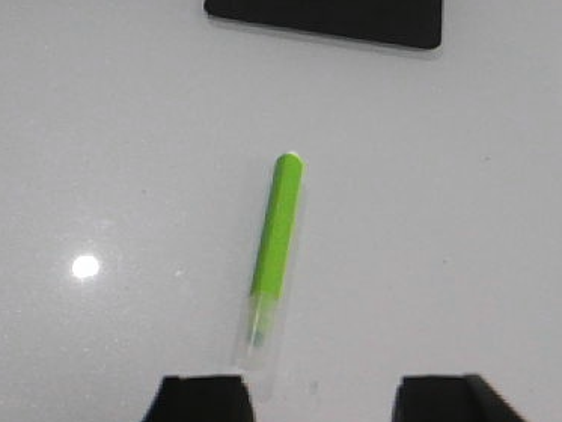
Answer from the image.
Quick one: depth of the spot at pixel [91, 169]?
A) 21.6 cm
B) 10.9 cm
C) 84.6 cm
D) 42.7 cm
D) 42.7 cm
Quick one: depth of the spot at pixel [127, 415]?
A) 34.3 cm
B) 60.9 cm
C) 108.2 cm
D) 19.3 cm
A) 34.3 cm
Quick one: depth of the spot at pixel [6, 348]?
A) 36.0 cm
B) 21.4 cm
A) 36.0 cm
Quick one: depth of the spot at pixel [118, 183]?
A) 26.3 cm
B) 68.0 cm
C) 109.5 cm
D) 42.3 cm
D) 42.3 cm
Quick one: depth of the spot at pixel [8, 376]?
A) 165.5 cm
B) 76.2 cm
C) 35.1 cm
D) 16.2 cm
C) 35.1 cm
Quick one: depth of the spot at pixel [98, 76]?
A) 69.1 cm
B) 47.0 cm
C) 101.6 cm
B) 47.0 cm
